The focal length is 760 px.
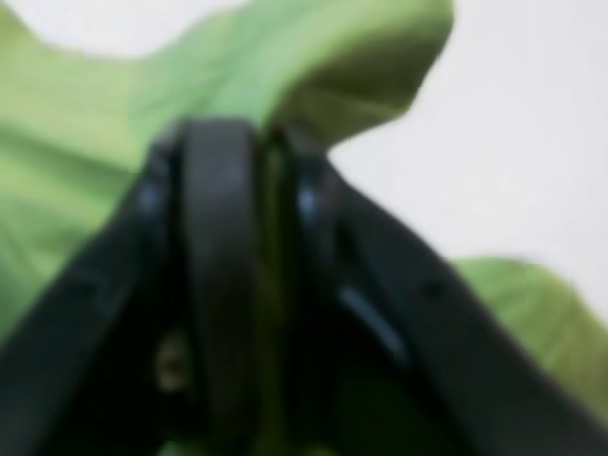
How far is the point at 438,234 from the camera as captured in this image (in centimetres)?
18.9

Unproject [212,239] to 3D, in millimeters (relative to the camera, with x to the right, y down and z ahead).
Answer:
(-11, 1, 90)

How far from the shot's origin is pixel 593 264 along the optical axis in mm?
195

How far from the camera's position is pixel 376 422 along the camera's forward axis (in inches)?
3.37

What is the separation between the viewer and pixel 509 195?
19.6 cm

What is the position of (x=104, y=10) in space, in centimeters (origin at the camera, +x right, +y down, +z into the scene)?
(-5.1, -5.5, 19.0)

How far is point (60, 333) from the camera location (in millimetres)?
75

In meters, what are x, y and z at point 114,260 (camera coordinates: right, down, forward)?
(-0.022, 0.004, 0.087)

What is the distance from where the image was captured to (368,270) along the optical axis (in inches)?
3.39

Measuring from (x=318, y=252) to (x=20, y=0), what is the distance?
132 millimetres

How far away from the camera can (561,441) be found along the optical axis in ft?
0.207

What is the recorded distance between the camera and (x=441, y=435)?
0.224 ft

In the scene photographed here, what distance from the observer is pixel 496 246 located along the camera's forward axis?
19.1 centimetres
